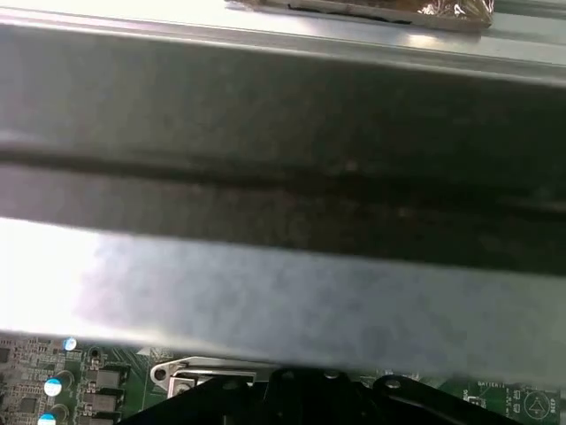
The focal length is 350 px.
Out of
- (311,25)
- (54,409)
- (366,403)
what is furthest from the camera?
(311,25)

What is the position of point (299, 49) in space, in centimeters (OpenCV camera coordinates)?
(1.1, -9.9, 20.7)

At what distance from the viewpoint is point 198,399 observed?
11.3cm

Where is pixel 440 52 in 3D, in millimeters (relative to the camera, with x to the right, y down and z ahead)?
(96, -98, 209)

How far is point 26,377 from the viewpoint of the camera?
16.1 cm

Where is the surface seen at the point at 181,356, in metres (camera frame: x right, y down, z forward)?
(-0.046, 0.065, 0.163)

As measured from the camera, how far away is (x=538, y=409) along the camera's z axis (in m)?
0.17

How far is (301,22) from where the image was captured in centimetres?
20.8

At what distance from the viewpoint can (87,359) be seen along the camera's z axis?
162 mm

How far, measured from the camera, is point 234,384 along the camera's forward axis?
4.87 inches

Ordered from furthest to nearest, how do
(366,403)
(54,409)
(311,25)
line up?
(311,25), (54,409), (366,403)

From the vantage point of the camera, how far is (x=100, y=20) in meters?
0.21

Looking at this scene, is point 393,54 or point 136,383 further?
point 393,54

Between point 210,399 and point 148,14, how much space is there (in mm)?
210

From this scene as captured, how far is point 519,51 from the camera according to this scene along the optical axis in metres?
0.21

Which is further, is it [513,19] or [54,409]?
[513,19]

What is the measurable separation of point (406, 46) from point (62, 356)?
9.77 inches

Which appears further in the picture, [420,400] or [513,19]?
[513,19]

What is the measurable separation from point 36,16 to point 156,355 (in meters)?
0.21

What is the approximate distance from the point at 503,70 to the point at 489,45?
0.057 ft

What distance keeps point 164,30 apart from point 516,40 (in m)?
0.21

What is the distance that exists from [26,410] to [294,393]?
13.1cm

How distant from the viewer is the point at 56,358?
162 millimetres
